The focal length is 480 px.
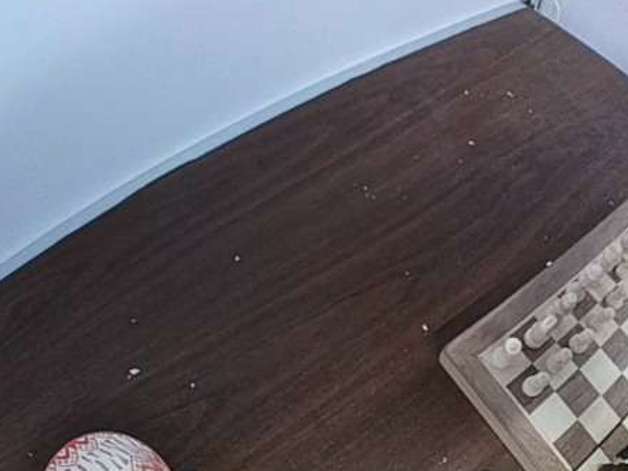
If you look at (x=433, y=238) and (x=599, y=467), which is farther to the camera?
(x=433, y=238)

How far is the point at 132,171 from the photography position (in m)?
0.499

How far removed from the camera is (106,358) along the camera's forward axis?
15.19 inches

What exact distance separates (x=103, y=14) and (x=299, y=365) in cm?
34.2

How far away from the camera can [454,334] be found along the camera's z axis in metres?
0.386

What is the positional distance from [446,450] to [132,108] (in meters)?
0.423

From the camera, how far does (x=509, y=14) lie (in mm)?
648

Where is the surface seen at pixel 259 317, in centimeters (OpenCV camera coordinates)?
(-4.7, 7.0, 40.3)

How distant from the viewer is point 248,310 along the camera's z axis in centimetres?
40.6

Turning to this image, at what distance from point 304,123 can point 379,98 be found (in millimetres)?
97

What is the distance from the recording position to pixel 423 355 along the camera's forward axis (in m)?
0.378

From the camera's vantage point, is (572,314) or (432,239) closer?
(572,314)

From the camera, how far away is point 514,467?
32.2cm

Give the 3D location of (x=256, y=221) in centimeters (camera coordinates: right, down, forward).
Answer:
(-5.5, -1.4, 45.6)

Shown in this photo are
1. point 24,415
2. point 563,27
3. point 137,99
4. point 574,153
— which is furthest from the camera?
point 563,27

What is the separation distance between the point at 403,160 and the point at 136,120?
28.0 centimetres

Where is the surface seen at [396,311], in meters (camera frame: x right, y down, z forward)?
(0.071, 0.065, 0.400)

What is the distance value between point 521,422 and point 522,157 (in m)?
0.294

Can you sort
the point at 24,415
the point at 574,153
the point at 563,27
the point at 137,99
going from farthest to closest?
the point at 563,27
the point at 574,153
the point at 137,99
the point at 24,415

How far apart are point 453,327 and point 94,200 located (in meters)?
0.393

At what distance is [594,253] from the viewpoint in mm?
393

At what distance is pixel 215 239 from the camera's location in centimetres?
44.7

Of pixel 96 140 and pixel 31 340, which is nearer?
pixel 31 340
